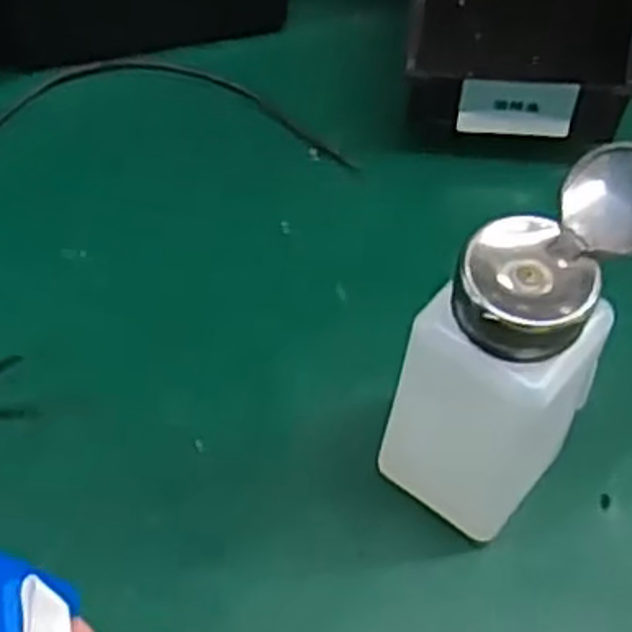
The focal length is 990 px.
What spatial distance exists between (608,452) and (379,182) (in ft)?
0.52

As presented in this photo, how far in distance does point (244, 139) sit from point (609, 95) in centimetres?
16.5

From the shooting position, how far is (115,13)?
1.626ft

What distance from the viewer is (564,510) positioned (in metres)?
0.38

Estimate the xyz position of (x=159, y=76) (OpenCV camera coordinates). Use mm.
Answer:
(-78, -119, 496)

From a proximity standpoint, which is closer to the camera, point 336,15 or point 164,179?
point 164,179

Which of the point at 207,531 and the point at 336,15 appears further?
the point at 336,15

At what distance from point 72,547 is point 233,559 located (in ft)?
0.20

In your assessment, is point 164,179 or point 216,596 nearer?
point 216,596

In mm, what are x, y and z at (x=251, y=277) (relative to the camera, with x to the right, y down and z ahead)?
(-29, -17, 438)

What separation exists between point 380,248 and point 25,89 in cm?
19.6

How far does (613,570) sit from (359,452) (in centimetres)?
10.3

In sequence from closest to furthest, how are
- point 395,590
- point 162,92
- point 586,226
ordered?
point 586,226 → point 395,590 → point 162,92

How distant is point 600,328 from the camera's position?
1.008ft

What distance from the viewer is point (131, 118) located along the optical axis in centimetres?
48.1

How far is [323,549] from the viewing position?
1.221 ft

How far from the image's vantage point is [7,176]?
460mm

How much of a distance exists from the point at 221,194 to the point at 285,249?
0.143 ft

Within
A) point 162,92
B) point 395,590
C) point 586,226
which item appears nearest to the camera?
point 586,226

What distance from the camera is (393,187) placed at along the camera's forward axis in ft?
1.49

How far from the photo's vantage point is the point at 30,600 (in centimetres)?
25.5

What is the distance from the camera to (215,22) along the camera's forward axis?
19.95 inches

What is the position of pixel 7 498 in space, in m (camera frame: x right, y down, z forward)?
(-0.119, 0.071, 0.376)
